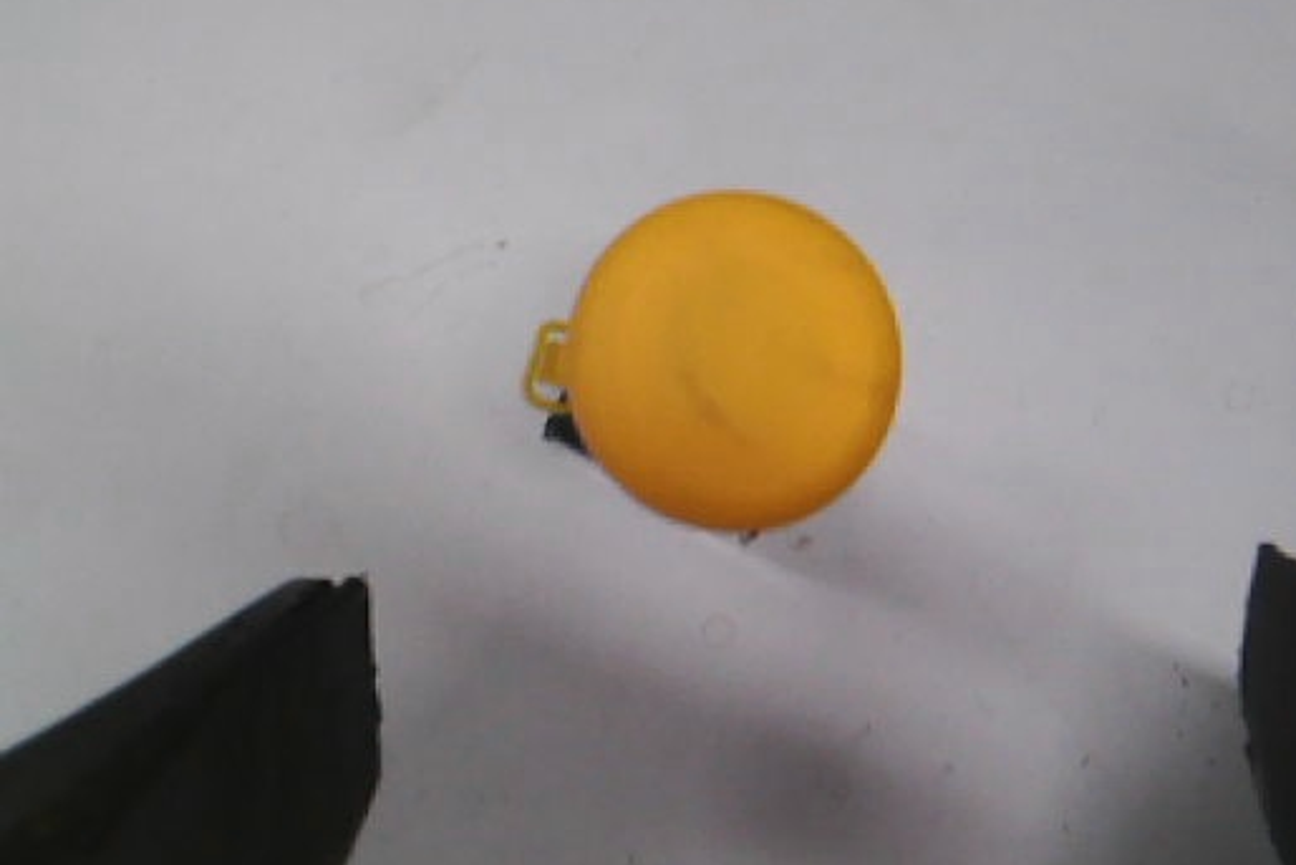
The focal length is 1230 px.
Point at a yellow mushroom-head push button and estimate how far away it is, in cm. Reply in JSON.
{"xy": [724, 361], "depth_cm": 13.7}
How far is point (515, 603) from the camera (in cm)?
20.1
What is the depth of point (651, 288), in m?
0.14
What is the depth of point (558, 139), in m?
0.21
